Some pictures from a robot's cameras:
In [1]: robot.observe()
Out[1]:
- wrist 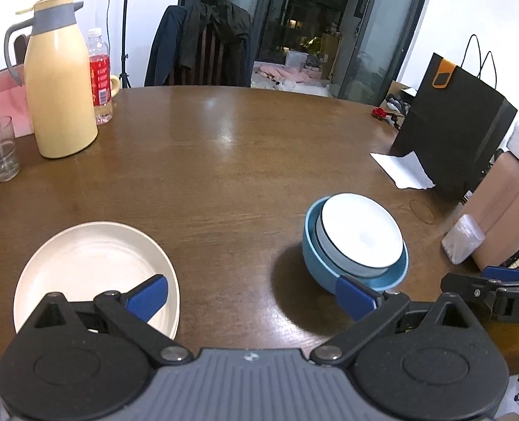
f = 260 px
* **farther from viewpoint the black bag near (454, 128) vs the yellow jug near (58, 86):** the black bag
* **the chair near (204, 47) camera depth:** 1184 mm
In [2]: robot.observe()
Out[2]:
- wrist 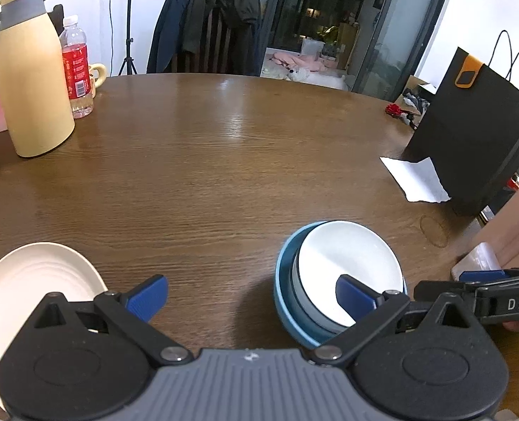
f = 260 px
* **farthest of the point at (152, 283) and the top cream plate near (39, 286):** the top cream plate near (39, 286)
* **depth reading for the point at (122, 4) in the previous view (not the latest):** 1102 mm
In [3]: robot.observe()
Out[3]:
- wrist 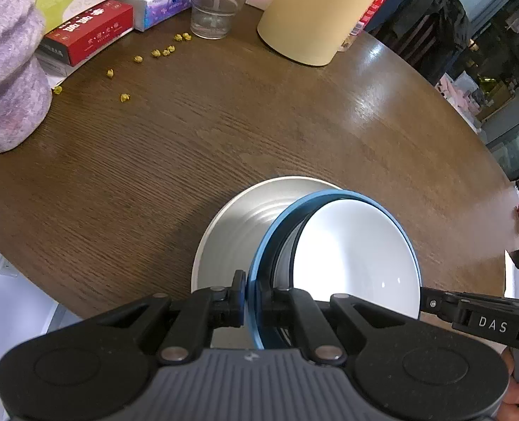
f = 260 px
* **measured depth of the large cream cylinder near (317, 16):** 294 mm
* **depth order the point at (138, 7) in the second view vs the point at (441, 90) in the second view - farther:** the point at (138, 7) in the second view
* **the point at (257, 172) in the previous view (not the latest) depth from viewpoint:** 430 mm
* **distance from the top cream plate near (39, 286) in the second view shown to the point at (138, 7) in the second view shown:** 1754 mm
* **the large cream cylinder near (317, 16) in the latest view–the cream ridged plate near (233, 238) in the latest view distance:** 327 mm
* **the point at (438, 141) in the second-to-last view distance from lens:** 528 mm
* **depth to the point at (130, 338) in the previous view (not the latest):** 64 mm
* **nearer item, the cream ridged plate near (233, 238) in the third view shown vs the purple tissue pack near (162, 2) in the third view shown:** the cream ridged plate
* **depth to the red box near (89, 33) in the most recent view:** 205 mm
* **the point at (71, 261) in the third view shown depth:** 190 mm
